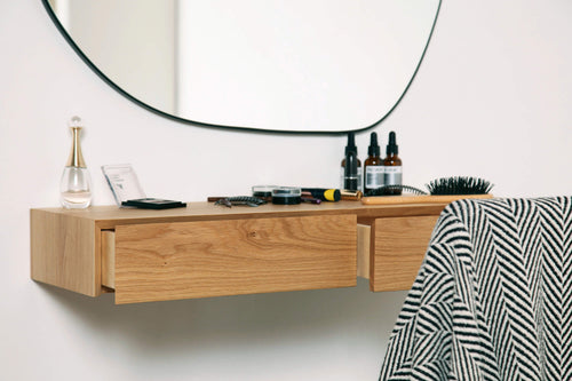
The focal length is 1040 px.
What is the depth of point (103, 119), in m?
1.655
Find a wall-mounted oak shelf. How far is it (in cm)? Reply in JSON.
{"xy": [227, 249], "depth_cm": 148.4}
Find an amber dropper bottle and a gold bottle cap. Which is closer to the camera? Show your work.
Amber dropper bottle: at (392, 166), depth ~ 179.2 cm
Gold bottle cap: at (76, 145), depth ~ 159.1 cm
Depths: 159.1 < 179.2
Closer: gold bottle cap
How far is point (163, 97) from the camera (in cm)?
168.8
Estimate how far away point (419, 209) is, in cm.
161.8
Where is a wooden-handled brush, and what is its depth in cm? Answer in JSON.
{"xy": [434, 191], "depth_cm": 173.6}
